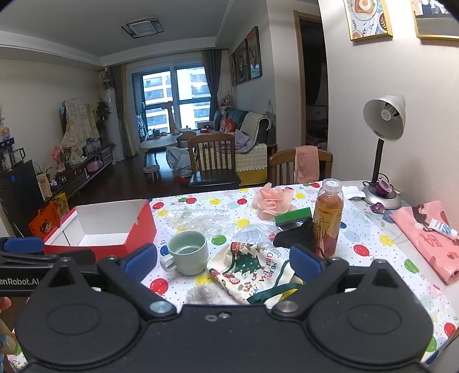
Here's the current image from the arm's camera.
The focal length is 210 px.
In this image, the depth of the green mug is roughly forty-nine centimetres.
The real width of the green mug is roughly nine centimetres.
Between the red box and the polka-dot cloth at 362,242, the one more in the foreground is the polka-dot cloth.
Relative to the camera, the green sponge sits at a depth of fifty-one centimetres.
